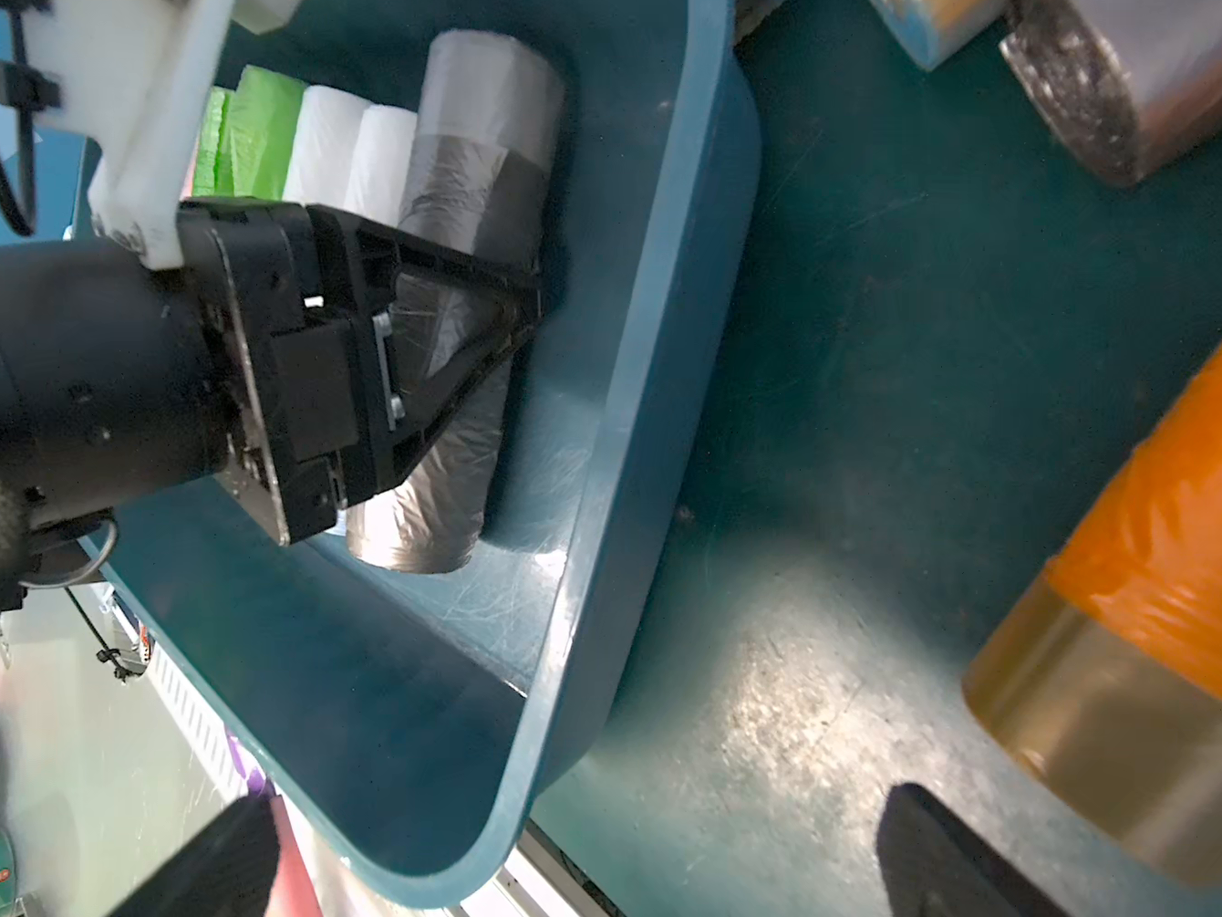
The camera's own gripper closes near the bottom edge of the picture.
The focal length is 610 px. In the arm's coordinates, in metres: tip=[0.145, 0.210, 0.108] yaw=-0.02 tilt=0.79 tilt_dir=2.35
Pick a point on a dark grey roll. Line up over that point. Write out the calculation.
Dark grey roll: pixel (493, 89)
Going straight down, the gripper lands at: (777, 699)
Error right in the image ≈ -0.066 m
Error up in the image ≈ 0.169 m
Image right, in the arm's axes = (cos(yaw), sin(yaw)) = (cos(-0.02), sin(-0.02)) = (1.000, -0.020)
Image up, in the arm's axes = (-sin(yaw), cos(yaw)) = (0.020, 1.000)
Move = error right × image right + error up × image up = -0.066 × (1.000, -0.020) + 0.169 × (0.020, 1.000) = (-0.063, 0.170) m
Goal = tip + move = (0.145, 0.210) + (-0.063, 0.170) = (0.082, 0.380) m
Distance to move = √((-0.063)² + 0.170²) = 0.181 m
Lined up to begin with (within 0.02 m)? 0.181 ≥ 0.02, so no
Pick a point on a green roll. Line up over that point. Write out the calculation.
Green roll: pixel (263, 109)
Going straight down, the gripper lands at: (777, 699)
Error right in the image ≈ -0.196 m
Error up in the image ≈ 0.212 m
Image right, in the arm's axes = (cos(yaw), sin(yaw)) = (cos(-0.02), sin(-0.02)) = (1.000, -0.020)
Image up, in the arm's axes = (-sin(yaw), cos(yaw)) = (0.020, 1.000)
Move = error right × image right + error up × image up = -0.196 × (1.000, -0.020) + 0.212 × (0.020, 1.000) = (-0.192, 0.216) m
Goal = tip + move = (0.145, 0.210) + (-0.192, 0.216) = (-0.047, 0.426) m
Distance to move = √((-0.192)² + 0.216²) = 0.289 m
Lined up to begin with (within 0.02 m)? 0.289 ≥ 0.02, so no
